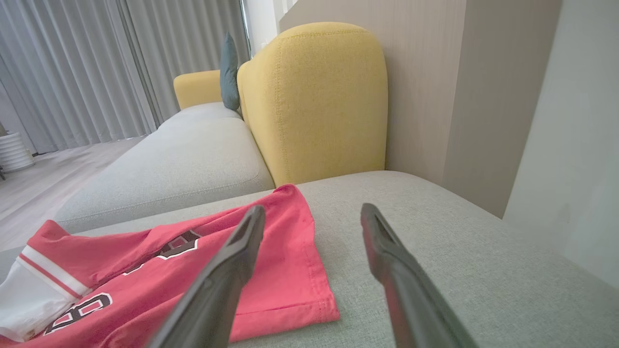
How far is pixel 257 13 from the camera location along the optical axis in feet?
7.233

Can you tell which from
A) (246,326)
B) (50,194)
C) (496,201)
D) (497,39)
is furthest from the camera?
(50,194)

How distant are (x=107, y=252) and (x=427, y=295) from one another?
331mm

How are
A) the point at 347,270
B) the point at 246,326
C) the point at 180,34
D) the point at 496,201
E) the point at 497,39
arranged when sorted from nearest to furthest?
the point at 246,326, the point at 347,270, the point at 497,39, the point at 496,201, the point at 180,34

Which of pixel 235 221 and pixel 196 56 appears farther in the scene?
pixel 196 56

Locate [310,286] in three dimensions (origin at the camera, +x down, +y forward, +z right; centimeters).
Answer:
(9.2, 23.4, 0.1)

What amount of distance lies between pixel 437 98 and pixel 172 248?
1.748 ft

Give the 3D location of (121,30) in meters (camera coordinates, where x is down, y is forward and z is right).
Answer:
(-1.950, 2.746, -2.247)

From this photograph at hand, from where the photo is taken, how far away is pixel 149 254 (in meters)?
0.257

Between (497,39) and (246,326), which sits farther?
(497,39)

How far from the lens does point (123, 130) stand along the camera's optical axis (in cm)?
314.8

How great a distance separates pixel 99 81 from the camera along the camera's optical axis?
2.880 metres

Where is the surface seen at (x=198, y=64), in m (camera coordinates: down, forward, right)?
(-1.720, 3.138, -1.478)

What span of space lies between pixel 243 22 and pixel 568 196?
146.78 inches

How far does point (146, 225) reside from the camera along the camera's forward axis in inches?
15.50

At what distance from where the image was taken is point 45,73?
267.6cm

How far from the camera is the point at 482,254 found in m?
0.271

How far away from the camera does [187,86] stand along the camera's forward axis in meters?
2.477

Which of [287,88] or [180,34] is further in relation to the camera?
[180,34]

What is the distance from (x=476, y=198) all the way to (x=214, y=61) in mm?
3578

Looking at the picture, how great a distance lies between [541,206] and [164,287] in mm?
771

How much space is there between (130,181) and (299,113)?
0.494 metres

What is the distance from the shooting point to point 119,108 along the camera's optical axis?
3.038 m
